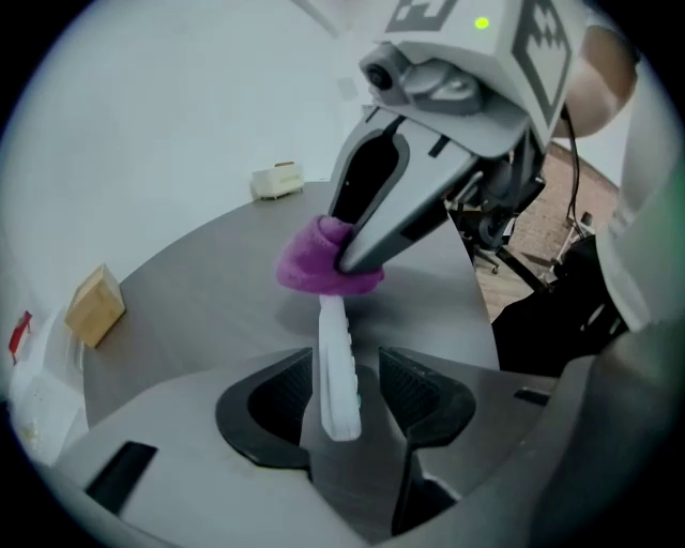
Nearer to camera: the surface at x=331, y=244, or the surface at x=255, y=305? the surface at x=331, y=244
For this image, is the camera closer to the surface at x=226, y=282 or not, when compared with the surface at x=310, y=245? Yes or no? no
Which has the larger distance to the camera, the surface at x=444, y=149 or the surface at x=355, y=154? the surface at x=355, y=154
